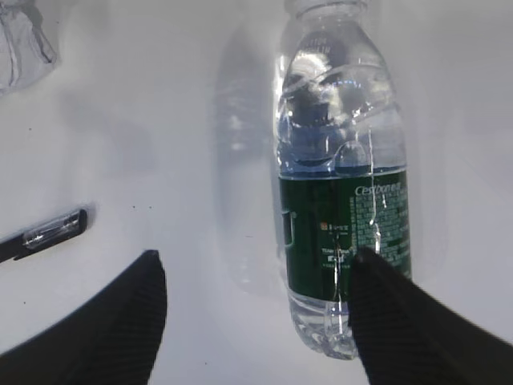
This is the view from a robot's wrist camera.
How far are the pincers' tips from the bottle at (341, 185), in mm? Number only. 62
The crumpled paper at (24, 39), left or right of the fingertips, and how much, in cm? left by 11.7
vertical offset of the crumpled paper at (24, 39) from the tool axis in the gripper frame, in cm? up by 5.3
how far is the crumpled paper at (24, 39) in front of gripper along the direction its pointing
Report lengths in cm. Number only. 12.0
